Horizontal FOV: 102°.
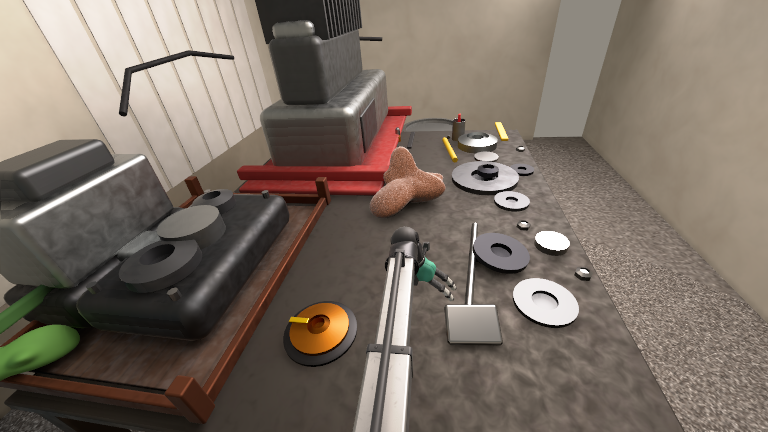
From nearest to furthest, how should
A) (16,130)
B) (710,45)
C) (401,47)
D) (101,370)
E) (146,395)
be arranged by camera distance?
1. (146,395)
2. (101,370)
3. (16,130)
4. (710,45)
5. (401,47)

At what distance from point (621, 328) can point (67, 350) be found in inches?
82.29

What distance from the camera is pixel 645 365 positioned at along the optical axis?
1.03m

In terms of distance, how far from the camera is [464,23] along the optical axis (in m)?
3.95

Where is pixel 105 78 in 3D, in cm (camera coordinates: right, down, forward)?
(-208.9, -103.1, 232.9)

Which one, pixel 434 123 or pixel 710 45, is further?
pixel 434 123

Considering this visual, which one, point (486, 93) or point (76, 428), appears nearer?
point (76, 428)

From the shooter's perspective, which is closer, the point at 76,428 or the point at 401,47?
the point at 76,428

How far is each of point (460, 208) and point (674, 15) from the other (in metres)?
2.95

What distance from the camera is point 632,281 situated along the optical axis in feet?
7.56

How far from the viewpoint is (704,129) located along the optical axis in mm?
2459

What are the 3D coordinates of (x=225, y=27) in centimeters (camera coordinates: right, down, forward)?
(-183.4, -218.1, 359.3)

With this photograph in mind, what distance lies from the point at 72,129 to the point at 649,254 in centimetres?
440.6

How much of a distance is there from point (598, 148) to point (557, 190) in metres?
1.30

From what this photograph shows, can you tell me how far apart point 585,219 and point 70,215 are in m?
3.60

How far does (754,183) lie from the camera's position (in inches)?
80.96

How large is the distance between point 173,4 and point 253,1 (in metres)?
1.51

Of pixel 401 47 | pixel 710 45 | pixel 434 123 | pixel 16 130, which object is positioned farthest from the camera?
pixel 401 47

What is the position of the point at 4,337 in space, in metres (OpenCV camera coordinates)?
(-2.229, 0.714, 1.824)

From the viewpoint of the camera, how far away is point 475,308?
118.7 centimetres

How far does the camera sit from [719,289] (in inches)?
86.11

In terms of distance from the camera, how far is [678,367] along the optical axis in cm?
177.1

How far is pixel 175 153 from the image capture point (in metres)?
2.96
